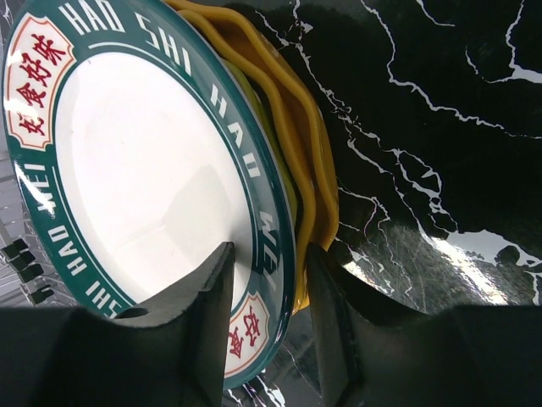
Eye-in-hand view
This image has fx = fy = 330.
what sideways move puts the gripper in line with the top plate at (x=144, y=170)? left by 6.6 cm
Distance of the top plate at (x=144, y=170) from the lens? approx. 17.2 cm
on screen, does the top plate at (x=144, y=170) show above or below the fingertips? above
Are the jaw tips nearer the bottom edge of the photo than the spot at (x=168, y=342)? no
